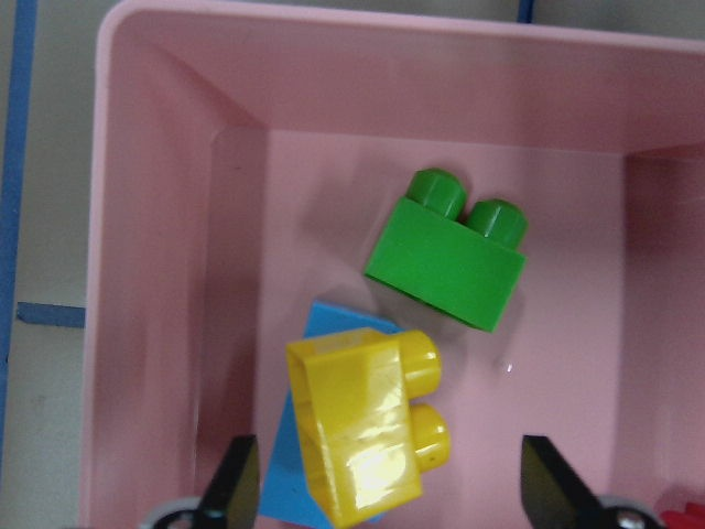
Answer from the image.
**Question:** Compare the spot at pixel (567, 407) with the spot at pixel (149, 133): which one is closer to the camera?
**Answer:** The spot at pixel (149, 133)

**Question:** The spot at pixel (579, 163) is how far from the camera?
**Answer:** Approximately 0.262 m

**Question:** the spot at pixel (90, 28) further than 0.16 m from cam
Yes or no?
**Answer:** Yes

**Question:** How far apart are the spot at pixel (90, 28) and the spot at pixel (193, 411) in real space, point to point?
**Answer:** Approximately 0.196 m

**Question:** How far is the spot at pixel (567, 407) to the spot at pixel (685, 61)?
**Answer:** Approximately 0.170 m

